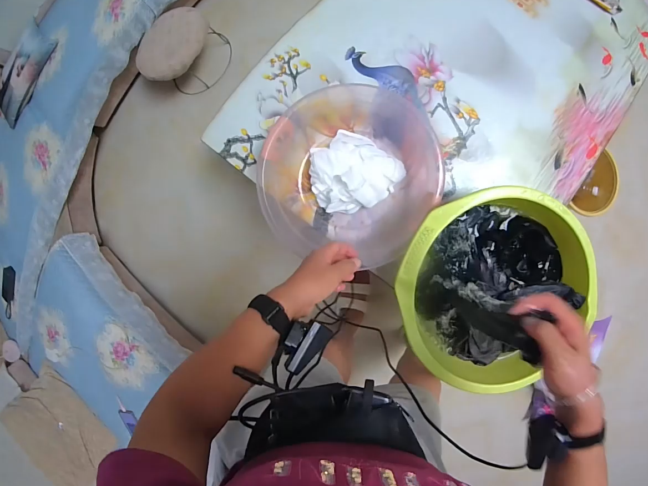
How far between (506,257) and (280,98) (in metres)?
0.598

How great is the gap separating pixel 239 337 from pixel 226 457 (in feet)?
0.624

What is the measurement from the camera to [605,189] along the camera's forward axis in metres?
0.841

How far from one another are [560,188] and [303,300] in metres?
0.662

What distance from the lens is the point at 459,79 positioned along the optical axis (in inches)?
26.70

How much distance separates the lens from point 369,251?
0.744m

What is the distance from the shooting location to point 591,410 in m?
0.233

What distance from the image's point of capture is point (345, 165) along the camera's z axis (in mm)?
677

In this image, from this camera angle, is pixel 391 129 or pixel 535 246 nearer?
pixel 535 246

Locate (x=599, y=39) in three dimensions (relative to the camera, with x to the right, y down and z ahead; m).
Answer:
(0.717, -0.610, 0.597)

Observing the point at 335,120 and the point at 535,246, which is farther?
the point at 335,120

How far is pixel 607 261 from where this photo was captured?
3.590 feet

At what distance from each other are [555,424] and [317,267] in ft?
1.105

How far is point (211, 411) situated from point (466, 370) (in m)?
0.504

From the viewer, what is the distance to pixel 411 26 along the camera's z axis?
0.668 metres

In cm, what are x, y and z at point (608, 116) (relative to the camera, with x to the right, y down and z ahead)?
(71.6, -36.0, 62.0)

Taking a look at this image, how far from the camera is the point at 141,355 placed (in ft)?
2.919

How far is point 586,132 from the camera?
2.105 ft

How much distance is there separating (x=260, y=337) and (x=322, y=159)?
428 millimetres

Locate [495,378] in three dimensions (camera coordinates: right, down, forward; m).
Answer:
(0.337, 0.277, 0.588)
